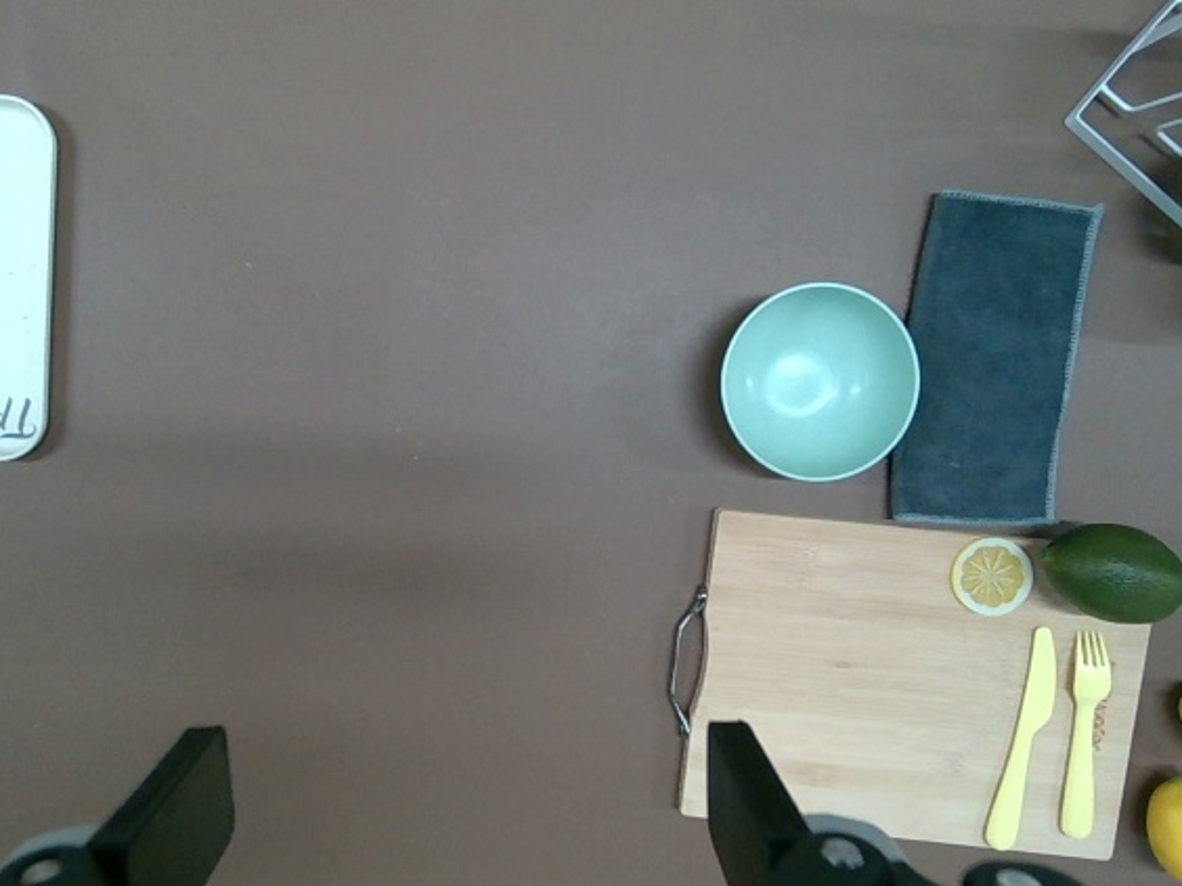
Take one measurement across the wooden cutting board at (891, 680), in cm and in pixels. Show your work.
Real size: about 32.5 cm
Opposite edges: (703, 660), (1136, 707)
Apparent size = sqrt((1136 - 703)^2 + (707 - 660)^2) = 436 px
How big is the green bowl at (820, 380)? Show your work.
Real size: about 13.4 cm
Opposite edges: (820, 283), (820, 480)
Apparent size = 480 - 283 = 197 px
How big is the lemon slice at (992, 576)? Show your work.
Real size: about 5.8 cm
Opposite edges: (952, 576), (1032, 576)
Apparent size = 1032 - 952 = 80 px
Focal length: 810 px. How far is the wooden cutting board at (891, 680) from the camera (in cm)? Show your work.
Distance from the camera = focal length * real size / apparent size = 810 * 32.5 / 436 = 60.4 cm
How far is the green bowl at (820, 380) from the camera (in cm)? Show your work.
Distance from the camera = focal length * real size / apparent size = 810 * 13.4 / 197 = 55.1 cm
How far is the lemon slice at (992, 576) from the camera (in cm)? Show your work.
Distance from the camera = focal length * real size / apparent size = 810 * 5.8 / 80 = 58.7 cm
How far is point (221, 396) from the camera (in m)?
0.600
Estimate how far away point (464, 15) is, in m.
0.573
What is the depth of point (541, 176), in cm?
58.2
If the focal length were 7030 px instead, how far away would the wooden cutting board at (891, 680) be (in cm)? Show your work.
Distance from the camera = focal length * real size / apparent size = 7030 * 32.5 / 436 = 524.0 cm
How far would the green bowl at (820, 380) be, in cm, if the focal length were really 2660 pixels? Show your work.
Distance from the camera = focal length * real size / apparent size = 2660 * 13.4 / 197 = 180.9 cm
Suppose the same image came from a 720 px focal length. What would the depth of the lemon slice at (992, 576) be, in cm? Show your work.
Distance from the camera = focal length * real size / apparent size = 720 * 5.8 / 80 = 52.2 cm
